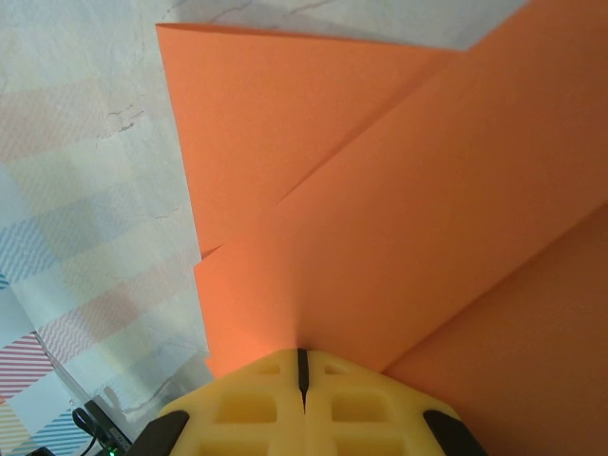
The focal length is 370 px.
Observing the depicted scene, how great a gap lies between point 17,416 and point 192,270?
70.7cm

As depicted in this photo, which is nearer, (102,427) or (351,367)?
(351,367)

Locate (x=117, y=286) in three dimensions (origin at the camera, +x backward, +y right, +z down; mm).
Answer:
(-179, -88, 27)

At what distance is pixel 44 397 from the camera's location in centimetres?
62.6

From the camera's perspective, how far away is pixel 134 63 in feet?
0.292

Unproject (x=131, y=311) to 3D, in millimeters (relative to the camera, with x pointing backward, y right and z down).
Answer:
(-181, -82, 40)

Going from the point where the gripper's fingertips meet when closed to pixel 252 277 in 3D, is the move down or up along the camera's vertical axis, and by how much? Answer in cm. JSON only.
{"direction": "up", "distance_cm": 2.3}

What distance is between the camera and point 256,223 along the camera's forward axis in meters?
0.083

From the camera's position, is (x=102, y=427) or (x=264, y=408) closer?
(x=264, y=408)

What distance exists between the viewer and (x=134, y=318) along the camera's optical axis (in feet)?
0.604

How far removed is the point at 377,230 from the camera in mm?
64

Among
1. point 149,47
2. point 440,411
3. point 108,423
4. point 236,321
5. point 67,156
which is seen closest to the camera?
point 440,411

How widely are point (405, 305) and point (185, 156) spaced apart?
62 mm

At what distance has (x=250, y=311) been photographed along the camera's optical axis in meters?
0.101

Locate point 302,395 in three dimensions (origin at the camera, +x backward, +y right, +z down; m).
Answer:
(-0.068, 0.001, 0.030)

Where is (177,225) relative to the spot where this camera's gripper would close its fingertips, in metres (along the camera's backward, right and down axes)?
(-0.019, -0.038, -0.036)

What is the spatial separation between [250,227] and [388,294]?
0.113 feet

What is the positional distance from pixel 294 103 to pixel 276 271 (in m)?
0.038

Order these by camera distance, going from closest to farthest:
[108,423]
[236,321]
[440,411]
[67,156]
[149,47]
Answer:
[440,411] → [149,47] → [236,321] → [67,156] → [108,423]

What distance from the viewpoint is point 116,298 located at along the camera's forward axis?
18.9 cm

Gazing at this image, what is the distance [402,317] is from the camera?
0.069m

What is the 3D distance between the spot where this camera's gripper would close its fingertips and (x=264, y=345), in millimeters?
16

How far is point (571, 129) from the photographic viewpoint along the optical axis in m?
0.041

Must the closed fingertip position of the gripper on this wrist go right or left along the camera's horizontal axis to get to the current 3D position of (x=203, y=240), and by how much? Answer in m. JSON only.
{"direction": "left", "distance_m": 0.028}

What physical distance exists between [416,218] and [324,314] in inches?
1.33
